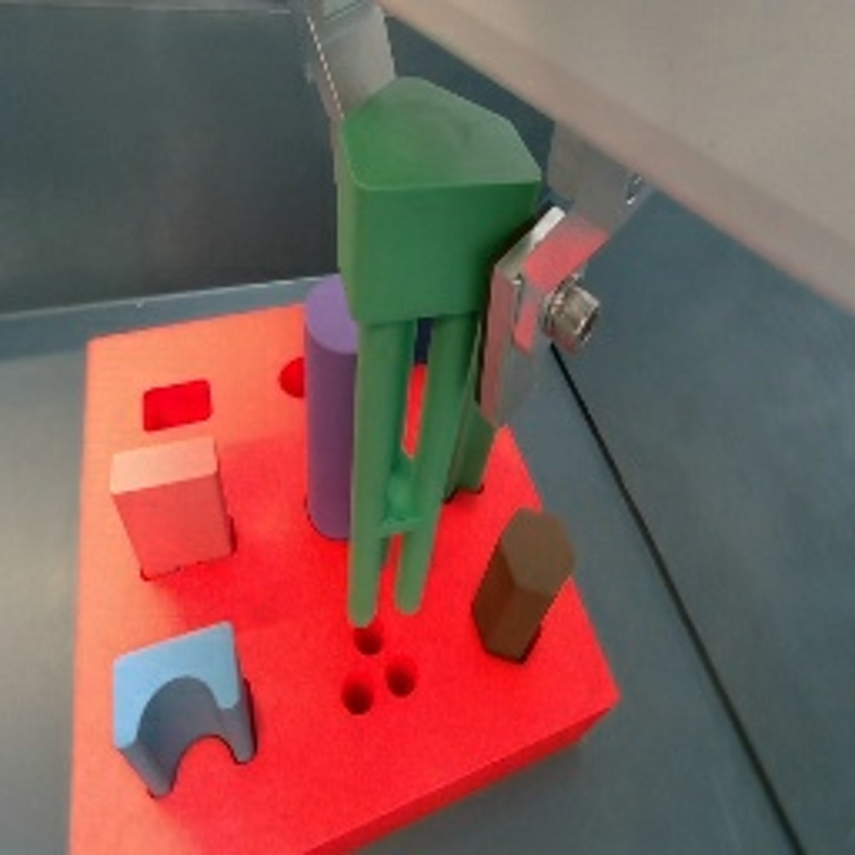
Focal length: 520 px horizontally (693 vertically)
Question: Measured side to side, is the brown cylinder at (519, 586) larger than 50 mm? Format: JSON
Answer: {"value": false}

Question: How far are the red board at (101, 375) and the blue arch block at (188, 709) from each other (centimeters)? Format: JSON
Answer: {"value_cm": 16.8}

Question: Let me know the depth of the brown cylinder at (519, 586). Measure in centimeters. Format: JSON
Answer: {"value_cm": 21.0}

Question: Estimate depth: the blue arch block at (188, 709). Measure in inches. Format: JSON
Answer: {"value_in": 7.5}

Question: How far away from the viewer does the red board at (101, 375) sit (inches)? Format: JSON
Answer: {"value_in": 11.4}

